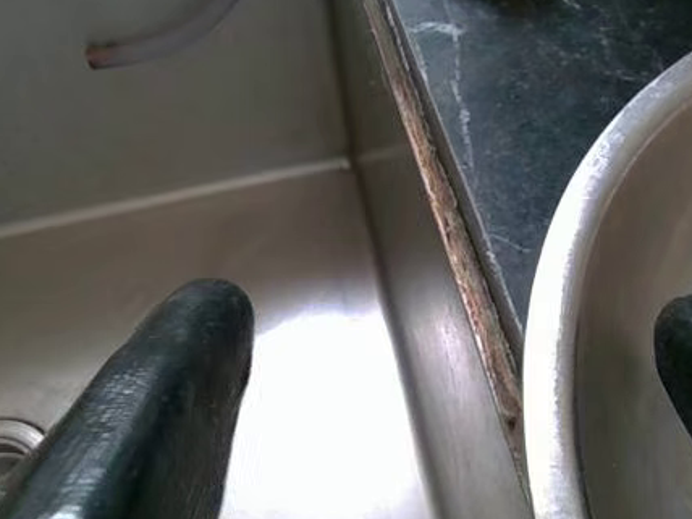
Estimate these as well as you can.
camera depth of the spot at pixel <351, 382> (inches) ... 14.8
closer: the spot at pixel <548, 382> or the spot at pixel <440, 60> ... spot at pixel <548, 382>
the large steel bowl at <615, 333> / the spot at pixel <505, 259> distance (inches) ... 1.1
closer to camera (the large steel bowl at <615, 333> vs the spot at pixel <434, 479>) ... large steel bowl at <615, 333>
the spot at pixel <519, 341> or the spot at pixel <282, 257> farther away ... spot at pixel <282, 257>
viewer distance to the spot at pixel <505, 259> (inches) ... 5.0
the spot at pixel <434, 479> to the spot at pixel <351, 382> straight line (inches) ... 3.0
